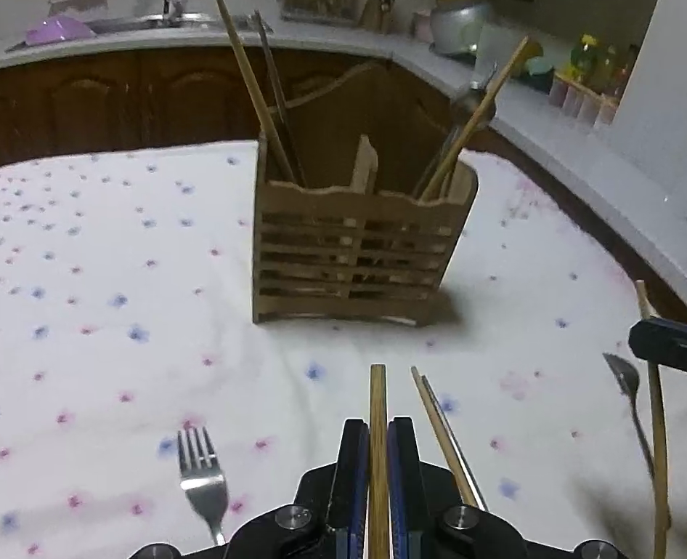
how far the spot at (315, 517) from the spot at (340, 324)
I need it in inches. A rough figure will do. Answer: ~11in
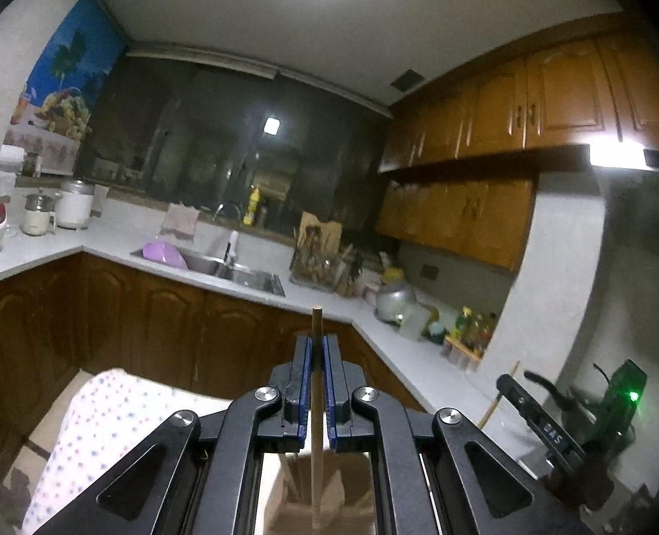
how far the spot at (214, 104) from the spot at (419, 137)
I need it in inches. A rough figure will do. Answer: ~56in
